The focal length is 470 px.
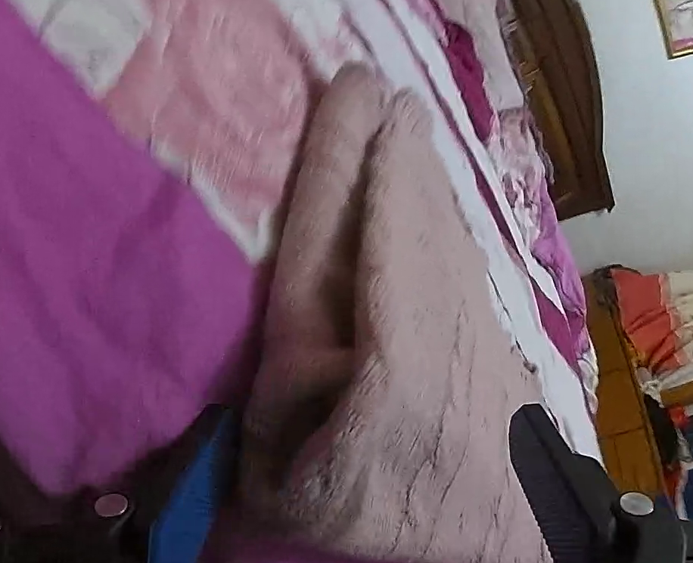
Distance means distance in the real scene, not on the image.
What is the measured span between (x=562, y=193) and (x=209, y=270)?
8.195 ft

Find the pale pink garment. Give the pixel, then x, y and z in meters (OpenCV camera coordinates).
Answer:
[377,312], at (0.008, 0.008, 0.121)

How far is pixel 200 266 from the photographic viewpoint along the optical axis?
101mm

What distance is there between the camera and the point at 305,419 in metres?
0.108

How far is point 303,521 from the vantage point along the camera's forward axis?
9.9cm

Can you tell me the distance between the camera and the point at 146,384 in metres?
0.084

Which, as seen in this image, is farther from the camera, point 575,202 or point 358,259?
point 575,202

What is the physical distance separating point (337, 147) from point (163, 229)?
0.082 m

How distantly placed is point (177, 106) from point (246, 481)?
9.2 cm

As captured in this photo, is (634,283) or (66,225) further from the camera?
(634,283)

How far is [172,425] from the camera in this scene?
0.288 feet

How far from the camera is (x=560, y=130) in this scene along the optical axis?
6.678 ft

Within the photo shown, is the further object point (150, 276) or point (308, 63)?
point (308, 63)

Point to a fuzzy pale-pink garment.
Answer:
(400, 357)

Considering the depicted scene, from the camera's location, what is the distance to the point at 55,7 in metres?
0.072

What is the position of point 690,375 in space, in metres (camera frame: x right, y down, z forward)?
(1.998, 0.547, 2.143)

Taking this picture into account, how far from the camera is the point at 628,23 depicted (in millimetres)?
1675

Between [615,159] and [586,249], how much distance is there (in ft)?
2.029

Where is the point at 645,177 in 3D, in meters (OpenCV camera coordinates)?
(1.663, -0.600, 2.180)
